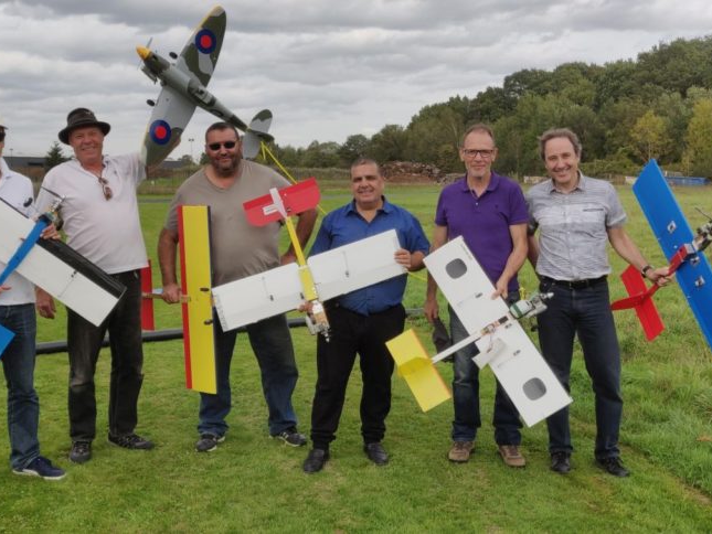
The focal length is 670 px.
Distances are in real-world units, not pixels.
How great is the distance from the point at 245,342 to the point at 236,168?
3.64 meters

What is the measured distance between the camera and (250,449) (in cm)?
476

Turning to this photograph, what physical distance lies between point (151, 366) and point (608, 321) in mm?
4600

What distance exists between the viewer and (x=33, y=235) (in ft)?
12.5

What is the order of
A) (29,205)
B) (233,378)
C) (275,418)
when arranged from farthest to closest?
(233,378)
(275,418)
(29,205)

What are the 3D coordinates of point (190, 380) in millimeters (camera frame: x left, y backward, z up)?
(1175, -4691, -801)

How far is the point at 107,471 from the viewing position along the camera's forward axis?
4329 millimetres

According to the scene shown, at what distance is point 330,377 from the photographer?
14.5 feet

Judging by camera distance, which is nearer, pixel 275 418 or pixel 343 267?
pixel 343 267

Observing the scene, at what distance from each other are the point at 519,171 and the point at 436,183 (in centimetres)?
1477

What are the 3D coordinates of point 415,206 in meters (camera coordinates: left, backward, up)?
(-2.74, -30.87, 2.78)

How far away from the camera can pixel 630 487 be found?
13.5 feet

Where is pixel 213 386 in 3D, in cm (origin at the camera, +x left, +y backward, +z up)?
(100, -466, -84)

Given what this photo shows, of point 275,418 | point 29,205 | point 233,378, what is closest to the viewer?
point 29,205

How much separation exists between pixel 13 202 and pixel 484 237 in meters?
2.88

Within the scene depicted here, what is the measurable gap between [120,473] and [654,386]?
4.50 m

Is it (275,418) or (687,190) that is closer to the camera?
(275,418)

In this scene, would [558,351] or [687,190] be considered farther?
[687,190]

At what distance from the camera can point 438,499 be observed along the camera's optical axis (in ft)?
13.2

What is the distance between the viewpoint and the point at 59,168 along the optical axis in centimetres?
435

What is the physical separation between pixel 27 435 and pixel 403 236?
2.72 m

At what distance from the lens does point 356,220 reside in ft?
14.4

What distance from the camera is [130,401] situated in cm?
477
